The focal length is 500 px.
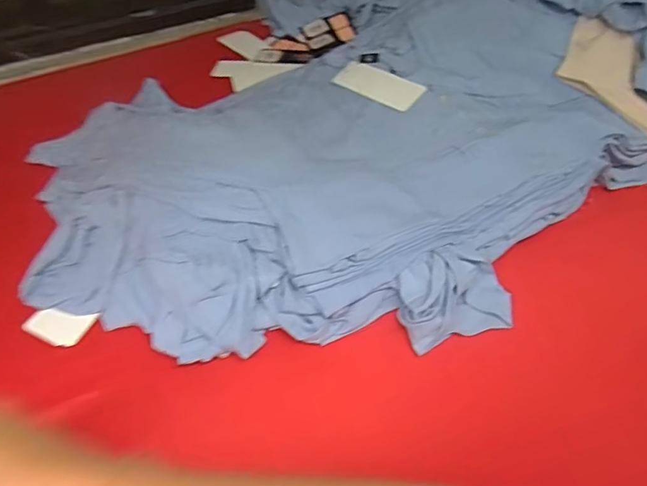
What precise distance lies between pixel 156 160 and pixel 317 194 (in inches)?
6.46

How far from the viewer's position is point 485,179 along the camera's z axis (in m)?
0.52

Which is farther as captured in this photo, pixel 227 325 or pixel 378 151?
pixel 378 151

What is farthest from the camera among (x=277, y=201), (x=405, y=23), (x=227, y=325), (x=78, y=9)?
(x=78, y=9)

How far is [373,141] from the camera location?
556mm

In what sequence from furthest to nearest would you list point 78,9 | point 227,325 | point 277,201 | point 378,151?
point 78,9
point 378,151
point 277,201
point 227,325

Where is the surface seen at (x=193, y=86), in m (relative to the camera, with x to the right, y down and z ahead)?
(-0.191, -0.228, 0.725)

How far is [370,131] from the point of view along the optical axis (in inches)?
22.36

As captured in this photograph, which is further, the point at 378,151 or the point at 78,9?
the point at 78,9

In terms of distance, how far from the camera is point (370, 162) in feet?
1.75

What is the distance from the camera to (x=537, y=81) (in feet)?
1.99

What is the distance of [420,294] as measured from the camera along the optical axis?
442 mm

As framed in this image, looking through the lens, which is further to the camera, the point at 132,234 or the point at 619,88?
the point at 619,88

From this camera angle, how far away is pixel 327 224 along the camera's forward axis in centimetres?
47.2

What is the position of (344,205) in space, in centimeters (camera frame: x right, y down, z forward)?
(2.1, -3.7, 49.0)

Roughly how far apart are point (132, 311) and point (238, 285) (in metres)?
0.10

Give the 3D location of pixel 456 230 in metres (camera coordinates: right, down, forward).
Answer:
(0.130, -0.012, 0.488)

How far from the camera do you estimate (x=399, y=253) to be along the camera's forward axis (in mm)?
465

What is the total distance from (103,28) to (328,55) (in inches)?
24.07

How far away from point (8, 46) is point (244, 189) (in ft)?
2.73

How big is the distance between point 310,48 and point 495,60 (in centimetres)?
28.9

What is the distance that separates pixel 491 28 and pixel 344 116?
235 millimetres

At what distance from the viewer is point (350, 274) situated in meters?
0.45
